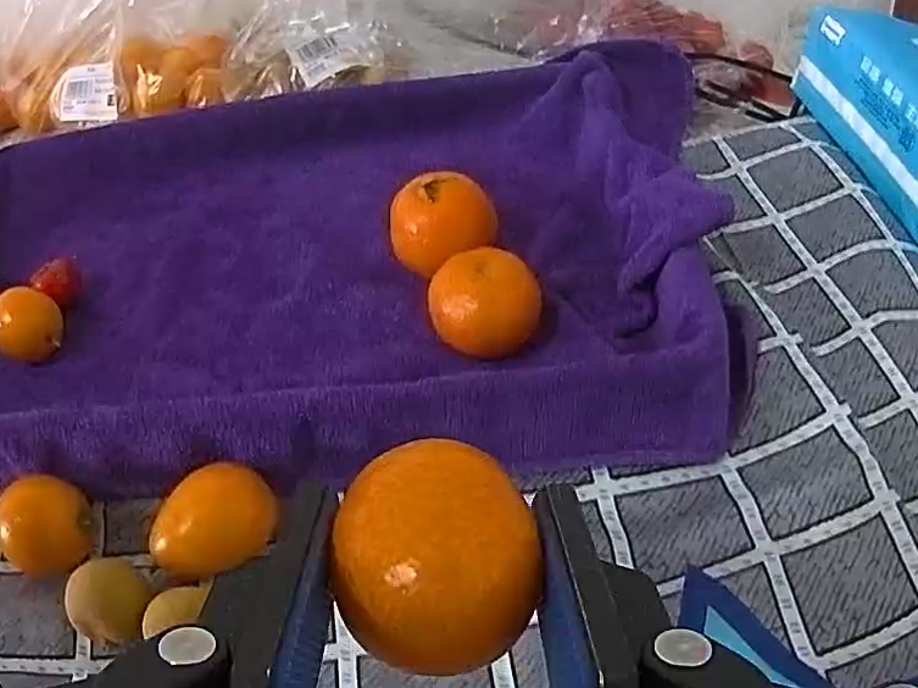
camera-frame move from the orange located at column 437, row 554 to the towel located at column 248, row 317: 7.5 cm to the left, 3.0 cm up and 19.9 cm forward
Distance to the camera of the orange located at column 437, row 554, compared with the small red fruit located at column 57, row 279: closer.
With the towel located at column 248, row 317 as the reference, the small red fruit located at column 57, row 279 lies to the left in the picture.
